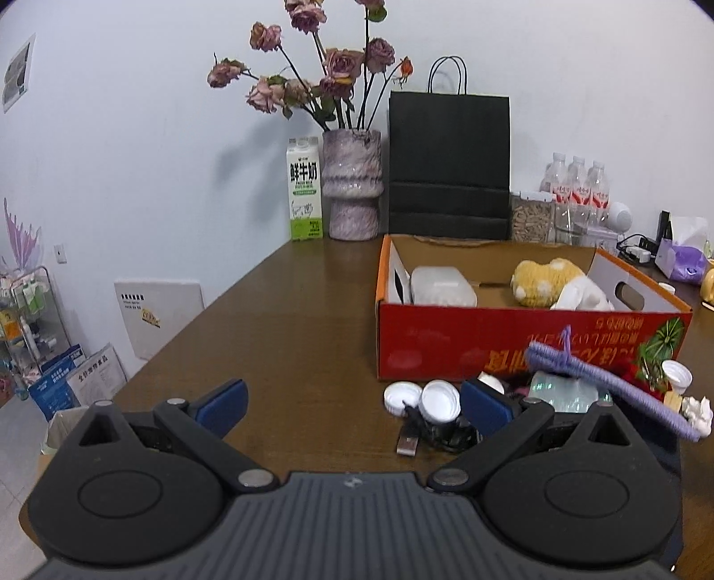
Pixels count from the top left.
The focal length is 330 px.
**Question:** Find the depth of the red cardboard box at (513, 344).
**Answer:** 23.7 centimeters

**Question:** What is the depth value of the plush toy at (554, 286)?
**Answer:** 35.5 centimeters

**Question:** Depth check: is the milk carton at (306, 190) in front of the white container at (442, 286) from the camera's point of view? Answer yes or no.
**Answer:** no

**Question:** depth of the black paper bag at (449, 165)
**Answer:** 62.7 centimeters

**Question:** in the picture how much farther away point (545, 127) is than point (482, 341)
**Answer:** 40.0 centimeters

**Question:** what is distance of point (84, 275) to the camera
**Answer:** 104.0 centimeters

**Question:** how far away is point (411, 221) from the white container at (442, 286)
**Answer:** 36.4 centimeters

